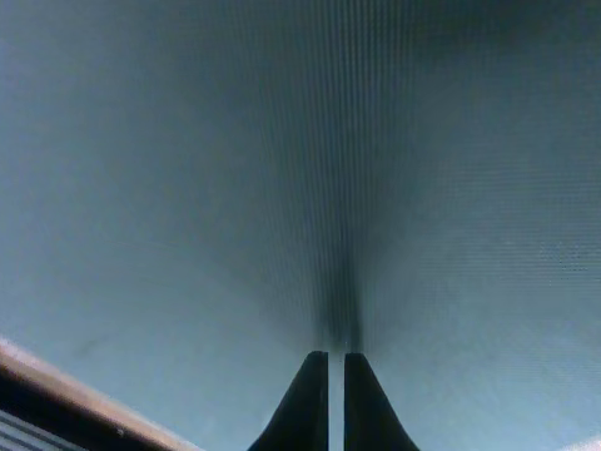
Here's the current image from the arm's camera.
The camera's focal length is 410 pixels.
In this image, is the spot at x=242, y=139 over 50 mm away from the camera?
Yes
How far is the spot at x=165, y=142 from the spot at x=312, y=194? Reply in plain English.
They're about 45 mm apart.
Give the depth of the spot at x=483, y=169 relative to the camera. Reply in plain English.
103 mm, roughly.
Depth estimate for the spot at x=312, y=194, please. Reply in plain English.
The depth is 119 mm.
